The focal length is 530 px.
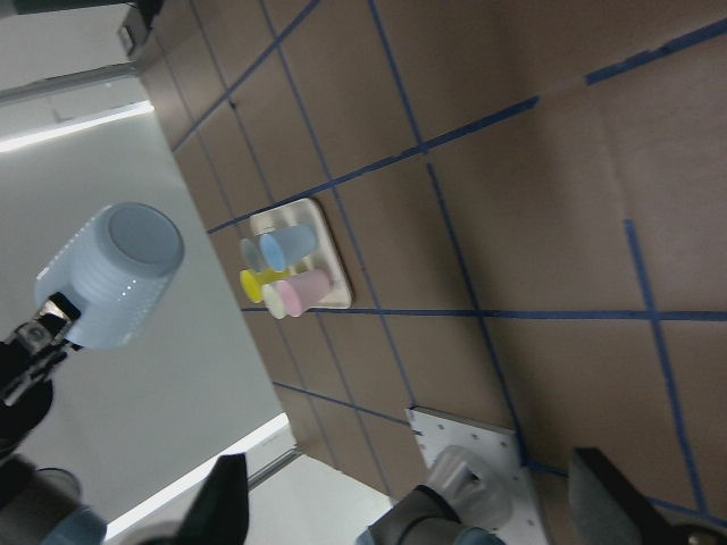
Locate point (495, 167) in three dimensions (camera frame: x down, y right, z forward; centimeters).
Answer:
(-12.0, 14.8, 60.3)

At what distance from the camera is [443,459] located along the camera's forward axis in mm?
879

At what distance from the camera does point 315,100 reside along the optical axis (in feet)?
2.69

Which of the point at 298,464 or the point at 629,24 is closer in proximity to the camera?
the point at 629,24

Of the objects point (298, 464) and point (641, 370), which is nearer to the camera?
point (641, 370)

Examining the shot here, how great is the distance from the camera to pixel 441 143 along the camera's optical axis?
653 millimetres

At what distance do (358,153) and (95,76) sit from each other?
0.96 m

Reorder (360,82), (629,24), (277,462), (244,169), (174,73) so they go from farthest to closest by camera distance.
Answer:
(277,462), (174,73), (244,169), (360,82), (629,24)

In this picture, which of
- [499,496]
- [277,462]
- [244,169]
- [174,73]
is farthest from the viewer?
[277,462]

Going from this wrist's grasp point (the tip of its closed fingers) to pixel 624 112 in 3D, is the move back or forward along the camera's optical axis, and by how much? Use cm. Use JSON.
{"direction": "forward", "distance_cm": 30.8}

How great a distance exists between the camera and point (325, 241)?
96.6 centimetres

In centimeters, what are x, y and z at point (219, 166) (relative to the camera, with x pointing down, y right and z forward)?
(-24.5, -33.7, 121.8)

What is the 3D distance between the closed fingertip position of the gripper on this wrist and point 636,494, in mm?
65

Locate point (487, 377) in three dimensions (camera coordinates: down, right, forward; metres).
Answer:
(0.154, 0.179, 0.775)

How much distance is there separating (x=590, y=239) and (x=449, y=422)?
17.74 inches

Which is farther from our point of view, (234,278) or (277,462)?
(277,462)

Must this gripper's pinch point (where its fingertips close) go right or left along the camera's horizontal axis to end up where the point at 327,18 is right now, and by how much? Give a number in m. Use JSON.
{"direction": "left", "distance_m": 0.064}

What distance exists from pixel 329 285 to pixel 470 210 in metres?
0.41

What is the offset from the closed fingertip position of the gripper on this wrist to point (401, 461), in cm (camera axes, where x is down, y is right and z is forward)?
(34.2, 6.4, 95.7)

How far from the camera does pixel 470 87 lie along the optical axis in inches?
23.00

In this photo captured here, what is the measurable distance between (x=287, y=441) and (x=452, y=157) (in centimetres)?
130.4

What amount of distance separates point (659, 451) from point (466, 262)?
1.024 ft

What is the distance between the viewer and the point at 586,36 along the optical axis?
46.6cm

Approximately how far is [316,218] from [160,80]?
640mm

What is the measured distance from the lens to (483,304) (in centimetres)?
71.7

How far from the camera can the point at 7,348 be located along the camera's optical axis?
1.168 ft

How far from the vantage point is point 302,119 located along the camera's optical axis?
0.87 meters
